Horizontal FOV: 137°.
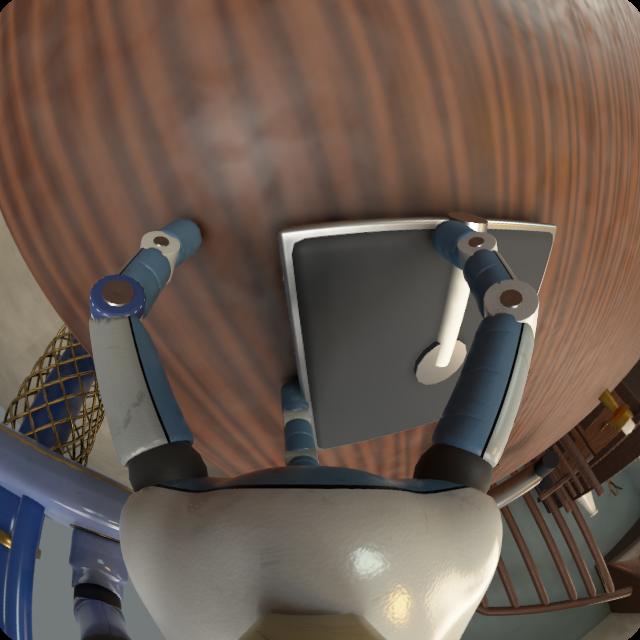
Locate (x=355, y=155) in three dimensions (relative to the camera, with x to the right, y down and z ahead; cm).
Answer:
(1.7, -7.8, 10.9)

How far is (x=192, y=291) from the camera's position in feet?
0.438

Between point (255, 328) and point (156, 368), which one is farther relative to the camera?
point (255, 328)

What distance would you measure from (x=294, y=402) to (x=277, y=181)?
128 millimetres

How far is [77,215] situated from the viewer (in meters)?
0.093

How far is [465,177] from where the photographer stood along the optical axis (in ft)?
0.398

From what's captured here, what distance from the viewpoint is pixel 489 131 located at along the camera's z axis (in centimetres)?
10.5

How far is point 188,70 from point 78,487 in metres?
0.560

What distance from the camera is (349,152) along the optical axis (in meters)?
0.108

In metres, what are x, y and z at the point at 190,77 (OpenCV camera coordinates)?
(-0.057, -0.106, 0.073)

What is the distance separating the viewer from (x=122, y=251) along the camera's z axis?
11.2 cm

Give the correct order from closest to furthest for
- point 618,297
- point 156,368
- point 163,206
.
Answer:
point 156,368
point 163,206
point 618,297

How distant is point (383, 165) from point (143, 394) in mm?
133

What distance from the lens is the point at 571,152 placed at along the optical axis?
0.111m

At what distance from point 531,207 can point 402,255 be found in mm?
124

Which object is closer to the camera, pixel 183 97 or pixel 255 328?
pixel 183 97

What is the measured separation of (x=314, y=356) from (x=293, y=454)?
0.182ft

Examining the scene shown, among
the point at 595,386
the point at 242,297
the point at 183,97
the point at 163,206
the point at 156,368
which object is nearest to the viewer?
the point at 156,368

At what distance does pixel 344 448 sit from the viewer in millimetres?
259

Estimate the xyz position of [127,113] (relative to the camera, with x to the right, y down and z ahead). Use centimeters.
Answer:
(-8.9, -9.5, 7.4)

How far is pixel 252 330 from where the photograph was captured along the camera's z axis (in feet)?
0.509

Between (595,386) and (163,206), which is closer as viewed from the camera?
(163,206)

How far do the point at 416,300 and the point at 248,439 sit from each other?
0.187 meters
